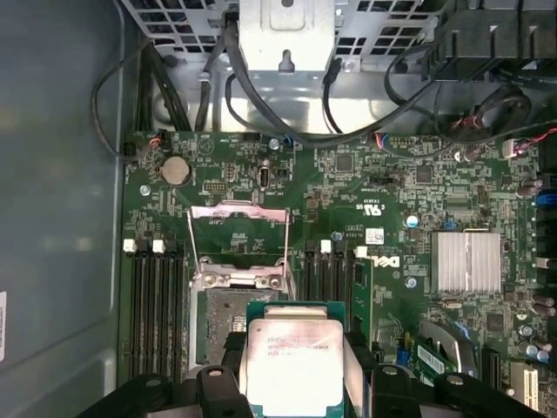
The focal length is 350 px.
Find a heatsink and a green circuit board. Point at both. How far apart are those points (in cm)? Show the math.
Heatsink: at (465, 257), depth: about 23.6 cm
Green circuit board: at (357, 195), depth: about 25.2 cm
Difference across the image: about 8.3 cm
Depth difference = 25.2 - 23.6 = 1.6 cm
Distance = sqrt(difference across the image^2 + depth difference^2) = sqrt(8.3^2 + 1.6^2) = 8.5 cm
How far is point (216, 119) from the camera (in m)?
0.271
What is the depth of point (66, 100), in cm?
19.0
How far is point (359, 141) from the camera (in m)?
0.253
